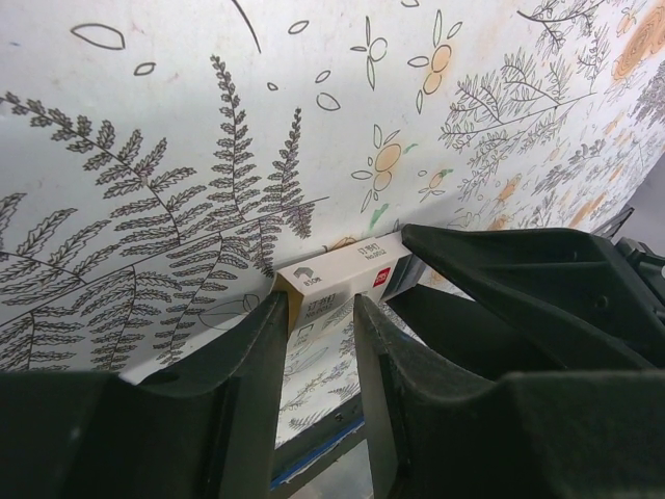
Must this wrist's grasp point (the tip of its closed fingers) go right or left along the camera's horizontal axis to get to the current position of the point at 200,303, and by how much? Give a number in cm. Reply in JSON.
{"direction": "left", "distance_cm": 3.8}

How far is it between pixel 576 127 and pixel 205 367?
0.277 m

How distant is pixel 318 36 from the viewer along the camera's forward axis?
10.1 centimetres

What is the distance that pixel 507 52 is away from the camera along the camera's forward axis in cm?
15.8

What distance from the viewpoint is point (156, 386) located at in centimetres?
6.8

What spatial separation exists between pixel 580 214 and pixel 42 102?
1.569 feet

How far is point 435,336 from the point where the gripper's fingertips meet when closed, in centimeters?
6.1

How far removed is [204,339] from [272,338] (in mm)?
48

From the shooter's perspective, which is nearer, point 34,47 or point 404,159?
point 34,47

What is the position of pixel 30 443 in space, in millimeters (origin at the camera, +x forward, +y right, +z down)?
(30, -22, 14)

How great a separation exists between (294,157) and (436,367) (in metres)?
0.071

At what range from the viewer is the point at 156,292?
11.6 cm

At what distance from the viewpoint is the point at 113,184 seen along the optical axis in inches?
3.52

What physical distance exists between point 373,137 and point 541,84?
11.2 cm

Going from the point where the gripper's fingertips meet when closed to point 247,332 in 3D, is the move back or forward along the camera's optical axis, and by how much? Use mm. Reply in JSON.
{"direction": "back", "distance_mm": 47}

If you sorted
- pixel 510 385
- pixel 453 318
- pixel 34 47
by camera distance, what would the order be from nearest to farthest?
pixel 510 385, pixel 34 47, pixel 453 318

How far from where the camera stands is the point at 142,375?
13.4 cm

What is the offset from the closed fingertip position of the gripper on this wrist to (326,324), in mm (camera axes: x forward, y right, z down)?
(16, 2, 11)

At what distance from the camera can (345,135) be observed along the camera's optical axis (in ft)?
0.419

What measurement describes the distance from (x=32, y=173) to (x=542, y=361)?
0.619 feet

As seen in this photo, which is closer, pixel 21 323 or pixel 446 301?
pixel 21 323

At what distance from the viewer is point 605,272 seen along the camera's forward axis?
0.155 metres

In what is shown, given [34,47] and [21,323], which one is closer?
[34,47]

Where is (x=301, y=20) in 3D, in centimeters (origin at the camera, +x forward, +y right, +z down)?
(9.5, -0.5, -5.5)

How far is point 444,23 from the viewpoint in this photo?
12.6 cm

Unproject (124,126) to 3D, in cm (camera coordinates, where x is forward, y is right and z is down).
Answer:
(8.4, -4.1, -2.6)

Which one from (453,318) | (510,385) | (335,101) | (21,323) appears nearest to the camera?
(510,385)
